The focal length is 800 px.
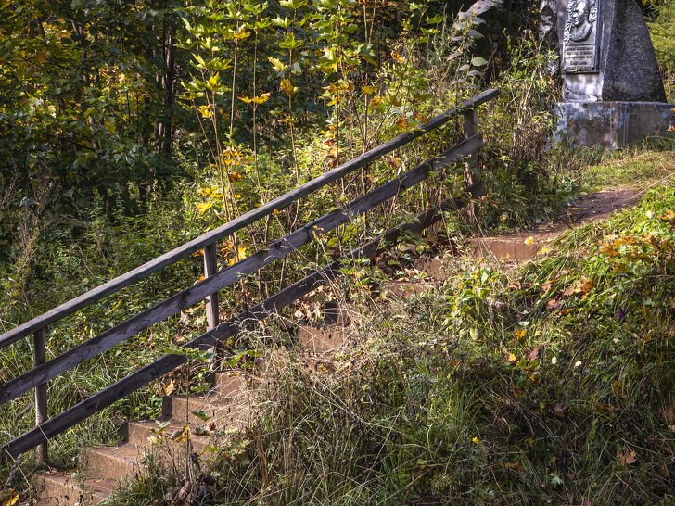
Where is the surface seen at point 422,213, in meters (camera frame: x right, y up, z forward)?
(0.68, 0.32, 6.37)

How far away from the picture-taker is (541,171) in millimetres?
7246

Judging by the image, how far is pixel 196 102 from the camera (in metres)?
8.02

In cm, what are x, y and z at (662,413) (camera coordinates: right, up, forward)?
(161, -80, 397)

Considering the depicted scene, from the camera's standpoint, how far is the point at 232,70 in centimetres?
759

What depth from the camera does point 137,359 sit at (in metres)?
5.98

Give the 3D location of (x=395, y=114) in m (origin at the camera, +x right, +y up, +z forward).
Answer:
(0.47, 1.12, 6.41)

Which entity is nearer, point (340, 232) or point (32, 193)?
point (340, 232)

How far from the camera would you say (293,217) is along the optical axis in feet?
21.1

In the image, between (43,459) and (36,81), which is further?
(36,81)

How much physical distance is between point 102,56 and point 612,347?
563 cm

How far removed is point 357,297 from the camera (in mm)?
4995

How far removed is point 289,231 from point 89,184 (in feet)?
8.45

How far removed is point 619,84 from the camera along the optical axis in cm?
1148

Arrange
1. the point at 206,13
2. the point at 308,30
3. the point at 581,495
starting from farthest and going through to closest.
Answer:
the point at 308,30 → the point at 206,13 → the point at 581,495

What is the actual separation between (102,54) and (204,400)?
4.15 meters

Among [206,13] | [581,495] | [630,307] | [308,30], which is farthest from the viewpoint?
[308,30]

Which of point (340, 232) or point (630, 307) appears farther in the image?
point (340, 232)

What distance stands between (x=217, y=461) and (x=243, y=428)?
218 millimetres

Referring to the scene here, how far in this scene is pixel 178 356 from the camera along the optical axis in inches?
210

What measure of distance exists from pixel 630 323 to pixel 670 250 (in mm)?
456

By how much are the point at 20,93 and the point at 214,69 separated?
272cm

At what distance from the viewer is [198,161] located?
7.72 m
